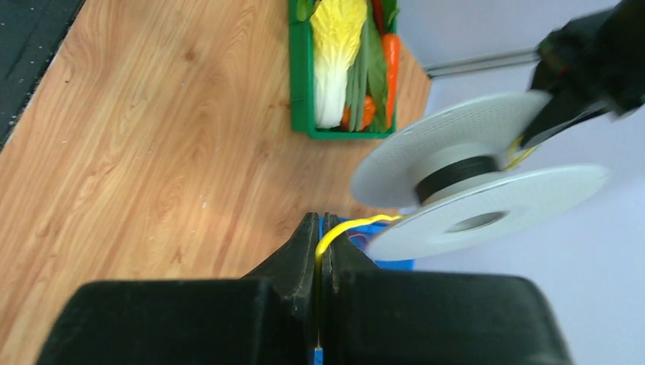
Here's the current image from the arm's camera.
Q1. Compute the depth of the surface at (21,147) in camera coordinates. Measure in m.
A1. About 0.313 m from the camera.

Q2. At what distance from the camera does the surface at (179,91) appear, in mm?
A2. The camera is 418 mm from the surface at (179,91).

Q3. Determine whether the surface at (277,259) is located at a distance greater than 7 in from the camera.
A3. No.

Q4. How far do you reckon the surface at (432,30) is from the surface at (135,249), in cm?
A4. It comes to 78.0 cm.

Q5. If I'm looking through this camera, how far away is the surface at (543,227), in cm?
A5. The surface at (543,227) sits about 63.7 cm away.

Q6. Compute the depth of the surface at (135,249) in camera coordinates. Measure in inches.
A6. It's about 15.4 in away.

